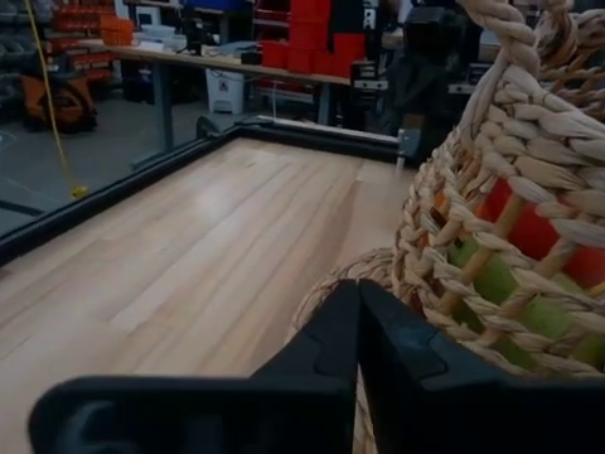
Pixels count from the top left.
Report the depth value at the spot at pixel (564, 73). Around 264 millimetres.
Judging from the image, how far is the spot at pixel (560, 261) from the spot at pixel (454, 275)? Around 42 millimetres.
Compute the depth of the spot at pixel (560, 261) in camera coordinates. Around 123 millimetres.
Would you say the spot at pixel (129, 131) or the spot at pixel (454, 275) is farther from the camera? The spot at pixel (129, 131).
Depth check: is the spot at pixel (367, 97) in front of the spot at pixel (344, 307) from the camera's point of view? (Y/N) N.
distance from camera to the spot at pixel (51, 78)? Around 3370 millimetres.
